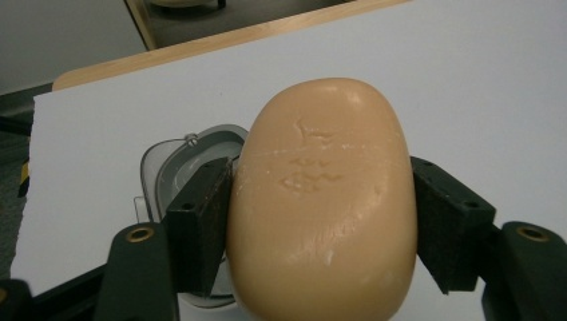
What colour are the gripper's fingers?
Black
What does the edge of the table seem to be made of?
Light wood
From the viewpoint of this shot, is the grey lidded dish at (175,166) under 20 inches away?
yes
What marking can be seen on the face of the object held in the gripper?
It has shallow, worn engraved marks near the top of its face.
